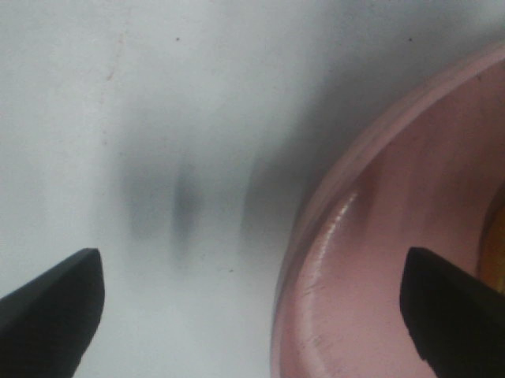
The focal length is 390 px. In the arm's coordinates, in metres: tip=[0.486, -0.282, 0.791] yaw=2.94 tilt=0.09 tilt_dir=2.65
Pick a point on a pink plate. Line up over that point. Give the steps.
Pink plate: pixel (316, 261)
Where the gripper would land: (245, 230)
Offset right in the image ≈ 0.027 m
Offset up in the image ≈ -0.012 m
Image right, in the arm's axes = (cos(yaw), sin(yaw)) = (cos(2.94), sin(2.94)) = (-0.980, 0.200)
Image up, in the arm's axes = (-sin(yaw), cos(yaw)) = (-0.200, -0.980)
Move = offset right × image right + offset up × image up = 0.027 × (-0.980, 0.200) + (-0.012) × (-0.200, -0.980) = (-0.024, 0.017) m
Goal = tip + move = (0.486, -0.282) + (-0.024, 0.017) = (0.462, -0.265) m
Distance to move = √((-0.024)² + 0.017²) = 0.029 m
Lined up before the move (within 0.02 m)? 0.029 ≥ 0.02, so no
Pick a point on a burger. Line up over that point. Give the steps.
Burger: pixel (497, 245)
Where the gripper would land: (245, 230)
Offset right in the image ≈ 0.091 m
Offset up in the image ≈ -0.003 m
Image right, in the arm's axes = (cos(yaw), sin(yaw)) = (cos(2.94), sin(2.94)) = (-0.980, 0.200)
Image up, in the arm's axes = (-sin(yaw), cos(yaw)) = (-0.200, -0.980)
Move = offset right × image right + offset up × image up = 0.091 × (-0.980, 0.200) + (-0.003) × (-0.200, -0.980) = (-0.089, 0.021) m
Goal = tip + move = (0.486, -0.282) + (-0.089, 0.021) = (0.397, -0.261) m
Distance to move = √((-0.089)² + 0.021²) = 0.091 m
Lined up before the move (within 0.02 m)? 0.091 ≥ 0.02, so no
